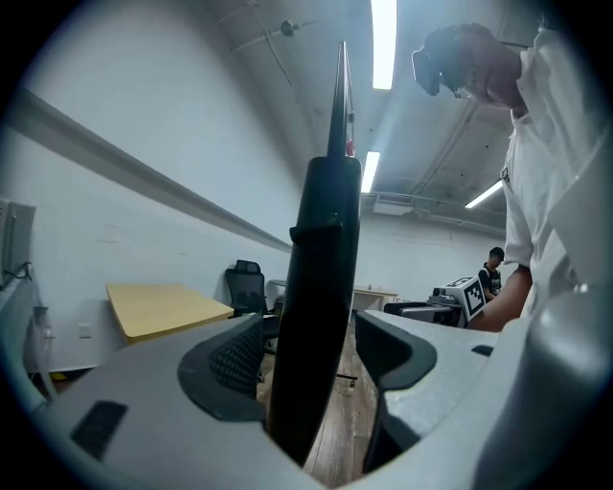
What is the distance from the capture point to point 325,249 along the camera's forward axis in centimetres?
8.8

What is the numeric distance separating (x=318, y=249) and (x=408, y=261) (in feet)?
15.72

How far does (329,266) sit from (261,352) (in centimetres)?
9.0

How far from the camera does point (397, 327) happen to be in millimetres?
71

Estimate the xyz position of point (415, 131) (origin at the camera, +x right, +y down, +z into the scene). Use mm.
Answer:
(1853, -1959, 1786)

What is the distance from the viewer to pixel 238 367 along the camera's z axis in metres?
0.07

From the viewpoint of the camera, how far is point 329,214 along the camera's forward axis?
8.7 cm

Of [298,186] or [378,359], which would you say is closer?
[378,359]

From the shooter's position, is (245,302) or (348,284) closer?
(348,284)

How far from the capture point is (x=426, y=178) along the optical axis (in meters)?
2.72

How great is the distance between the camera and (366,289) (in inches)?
131.60

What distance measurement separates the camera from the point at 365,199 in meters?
4.06

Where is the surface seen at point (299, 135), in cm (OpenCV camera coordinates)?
(-15.4, -184.6, 211.2)

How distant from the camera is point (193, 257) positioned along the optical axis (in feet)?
3.50

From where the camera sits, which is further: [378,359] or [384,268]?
[384,268]

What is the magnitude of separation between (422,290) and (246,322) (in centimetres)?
504.5

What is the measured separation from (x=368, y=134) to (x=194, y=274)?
10.636ft

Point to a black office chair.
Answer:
[247,287]
